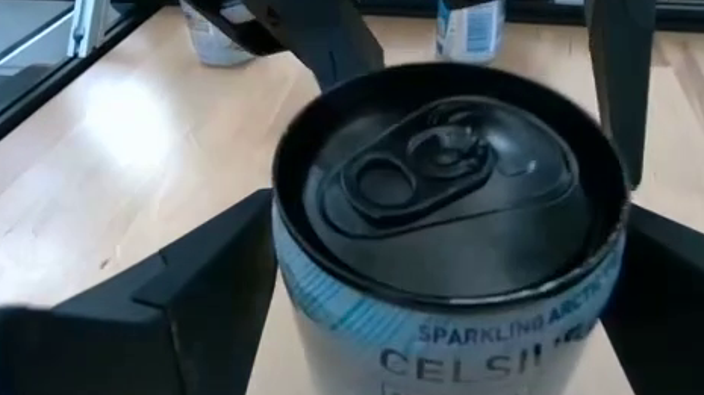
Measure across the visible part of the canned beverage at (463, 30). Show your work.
True span ≈ 5.0 cm
Edges: (436, 30), (503, 30)
Span in pixels = 503 − 436 = 67 px
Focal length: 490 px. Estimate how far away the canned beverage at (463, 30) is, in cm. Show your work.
Distance from the camera = focal length × true span / span in pixels = 490 × 5.0 / 67 = 36.6 cm
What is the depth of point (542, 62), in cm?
38.2
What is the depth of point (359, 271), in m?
0.07
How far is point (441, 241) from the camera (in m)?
0.08
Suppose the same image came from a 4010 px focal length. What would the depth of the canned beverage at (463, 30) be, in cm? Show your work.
Distance from the camera = focal length × true span / span in pixels = 4010 × 5.0 / 67 = 299.3 cm
